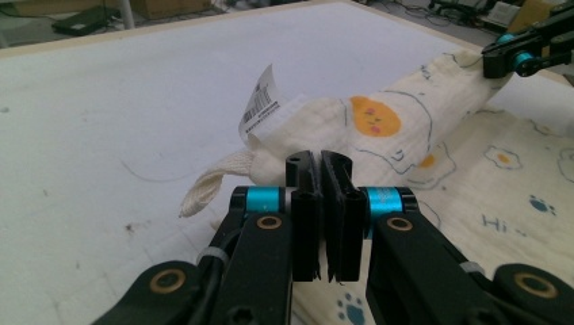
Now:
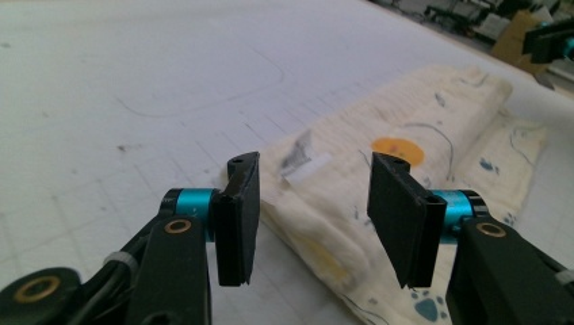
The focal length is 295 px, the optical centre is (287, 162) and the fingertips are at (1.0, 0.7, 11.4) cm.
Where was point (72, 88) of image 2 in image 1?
[74, 155]
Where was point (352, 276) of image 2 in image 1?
out of view
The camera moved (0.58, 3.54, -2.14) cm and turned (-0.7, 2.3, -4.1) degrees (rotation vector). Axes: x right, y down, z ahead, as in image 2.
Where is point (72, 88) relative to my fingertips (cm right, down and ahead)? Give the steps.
Match in image 1: (74, 155)
Lens distortion: small
Corrected for the turn = (74, 155) rotated by (0.7, -2.3, 4.1) degrees = (57, 135)
Parallax in y = 135 - 88 = 47 px
Pixels from centre = 135 - 162 = -27 px
Depth = (focal length · move down - pixels from centre · move ahead) / parallax = (295 · 3.54 - (-27) · (-2.14)) / 47 = (1044.3 - 57.78) / 47 = 986.52 / 47 = 21.0 cm
Right of the camera ≈ -15.5 cm
Down from the camera ≈ -5.3 cm
From the fingertips = (right, down, depth) - fingertips = (-15.5, -5.3, 21.0) - (1.0, 0.7, 11.4) = (-16.5, -6.0, 9.6) cm
Between the fingers? no
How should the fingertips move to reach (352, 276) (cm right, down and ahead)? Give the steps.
Match in image 1: out of view, so can't triangulate
Estimated depth ≈ 13.5 cm
Right of the camera = (x - centre x) · depth / focal length = (352 - 287) · 13.5 / 295 = 3.0 cm
Down from the camera = (y - centre y) · depth / focal length = (276 - 162) · 13.5 / 295 = 5.2 cm
From the fingertips = (right, down, depth) - fingertips = (3.0, 5.2, 13.5) - (1.0, 0.7, 11.4) = (2.0, 4.5, 2.1) cm
Between the fingers? no
